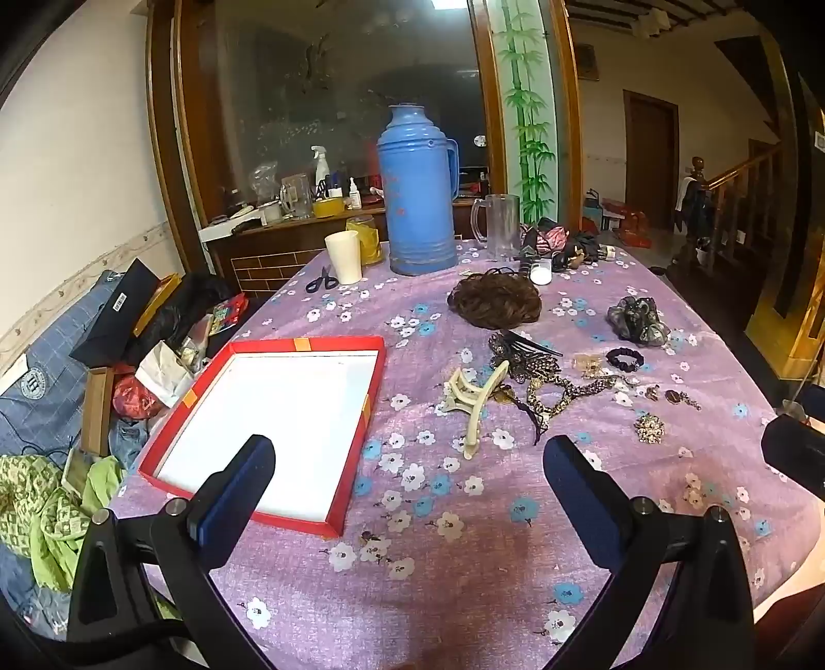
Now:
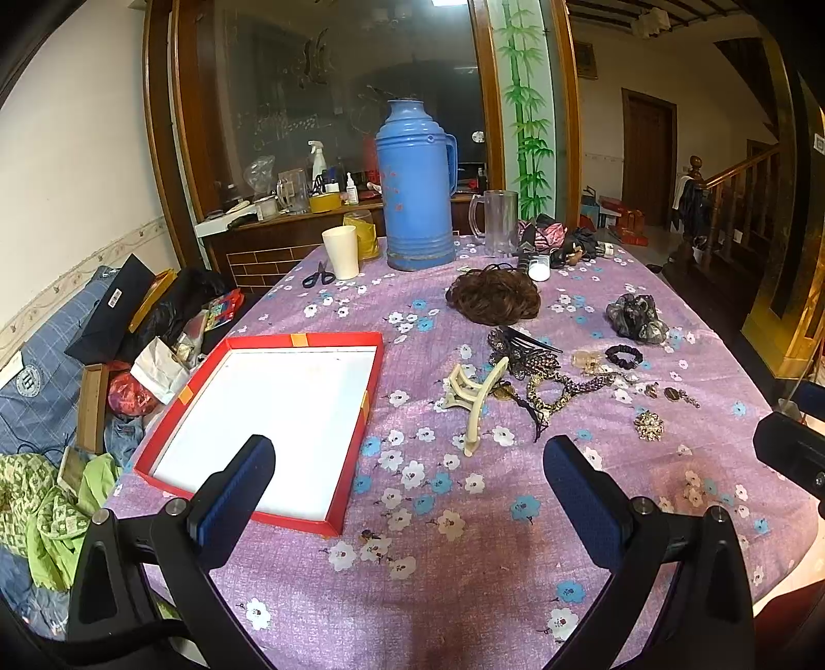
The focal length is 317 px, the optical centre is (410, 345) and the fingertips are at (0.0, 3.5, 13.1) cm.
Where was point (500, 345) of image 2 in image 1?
[501, 348]
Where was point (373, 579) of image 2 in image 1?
[372, 579]
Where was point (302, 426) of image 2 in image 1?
[304, 429]
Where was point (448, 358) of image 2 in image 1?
[449, 362]
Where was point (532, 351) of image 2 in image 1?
[533, 355]
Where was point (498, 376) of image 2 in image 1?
[498, 380]
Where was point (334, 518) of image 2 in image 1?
[334, 520]
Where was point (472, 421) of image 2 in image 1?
[472, 425]
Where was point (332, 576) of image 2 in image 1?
[331, 577]
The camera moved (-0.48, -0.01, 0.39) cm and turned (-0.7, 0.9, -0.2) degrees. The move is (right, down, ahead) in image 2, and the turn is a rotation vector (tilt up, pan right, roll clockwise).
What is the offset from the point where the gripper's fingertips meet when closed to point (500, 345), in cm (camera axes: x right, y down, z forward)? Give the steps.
Same point in image 1: (501, 348)
Lens distortion: small
Without the rotation = (501, 348) rotated by (0.7, -0.9, 0.2) degrees = (496, 344)
Disparity in x = 496 − 500 = -4 px, too small to triangulate
Estimated depth ≈ 37.1 cm
Right of the camera ≈ 10.8 cm
Down from the camera ≈ -0.1 cm
Offset = (right, down, depth) − fingertips = (10.8, -0.1, 37.1) − (0.0, 3.5, 13.1) = (10.8, -3.6, 24.0) cm
Between the fingers? no
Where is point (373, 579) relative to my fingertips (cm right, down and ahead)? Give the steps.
Same point in image 1: (372, 579)
Lens distortion: too large to triangulate
Estimated depth ≈ 19.2 cm
Right of the camera ≈ -2.8 cm
Down from the camera ≈ 17.8 cm
Offset = (right, down, depth) − fingertips = (-2.8, 17.8, 19.2) − (0.0, 3.5, 13.1) = (-2.8, 14.3, 6.1) cm
Between the fingers? no
